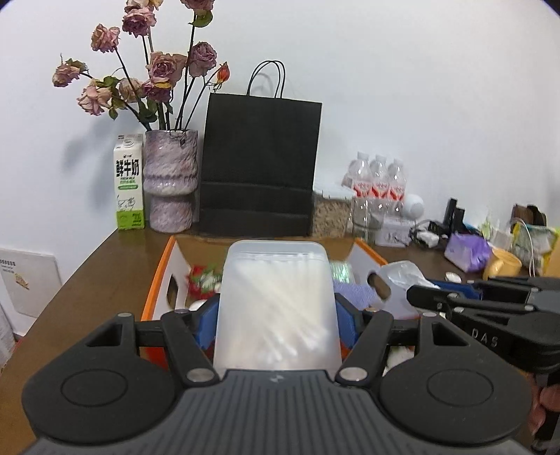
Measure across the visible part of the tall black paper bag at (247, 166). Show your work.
True span ~ 25.7 cm
Endpoints: (201, 163), (314, 172)
Apparent span = sqrt((314 - 201)**2 + (172 - 163)**2) = 113 px
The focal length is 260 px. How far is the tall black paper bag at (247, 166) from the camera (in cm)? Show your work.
Depth = focal length * true span / apparent span = 260 * 25.7 / 113 = 59.1 cm
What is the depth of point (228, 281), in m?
0.14
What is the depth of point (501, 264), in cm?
44.1
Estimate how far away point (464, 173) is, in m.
0.77
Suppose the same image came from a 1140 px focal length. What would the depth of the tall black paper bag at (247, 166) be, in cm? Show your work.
Depth = focal length * true span / apparent span = 1140 * 25.7 / 113 = 259.3 cm
